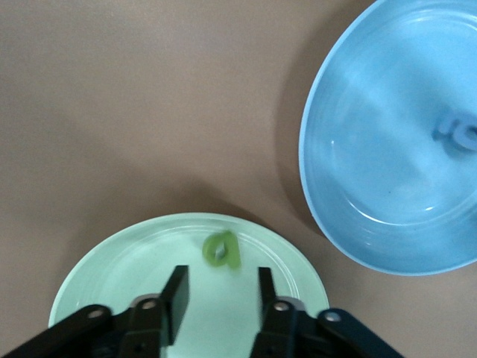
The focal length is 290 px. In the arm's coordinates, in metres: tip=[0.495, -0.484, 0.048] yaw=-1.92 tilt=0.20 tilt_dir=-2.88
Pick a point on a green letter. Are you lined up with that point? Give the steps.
Green letter: pixel (220, 250)
Going straight down, the gripper lands at: (218, 251)
Error right in the picture: about 0.002 m
Error up in the picture: about 0.000 m
Picture right, in the arm's axes = (cos(yaw), sin(yaw)) = (cos(-1.92), sin(-1.92)) = (-0.342, -0.940)
Picture up, in the arm's axes = (-sin(yaw), cos(yaw)) = (0.940, -0.342)
Move = error right * picture right + error up * picture up = 0.002 * (-0.342, -0.940) + 0.000 * (0.940, -0.342) = (-0.001, -0.002) m
Target = tip + move = (0.495, -0.484) + (-0.001, -0.002) = (0.494, -0.486) m
Length of the move = sqrt((-0.001)^2 + (-0.002)^2) = 0.002 m
Lined up (within 0.02 m)? 0.002 < 0.02, so yes
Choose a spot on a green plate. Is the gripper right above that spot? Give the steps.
Green plate: pixel (112, 261)
Going straight down, the gripper lands at: (218, 251)
Error right in the picture: about -0.074 m
Error up in the picture: about 0.000 m
Picture right, in the arm's axes = (cos(yaw), sin(yaw)) = (cos(-1.92), sin(-1.92)) = (-0.342, -0.940)
Picture up, in the arm's axes = (-sin(yaw), cos(yaw)) = (0.940, -0.342)
Move = error right * picture right + error up * picture up = -0.074 * (-0.342, -0.940) + 0.000 * (0.940, -0.342) = (0.025, 0.070) m
Target = tip + move = (0.495, -0.484) + (0.025, 0.070) = (0.520, -0.414) m
Length of the move = sqrt(0.025^2 + 0.070^2) = 0.074 m
Lined up (within 0.02 m)? 0.074 >= 0.02, so no
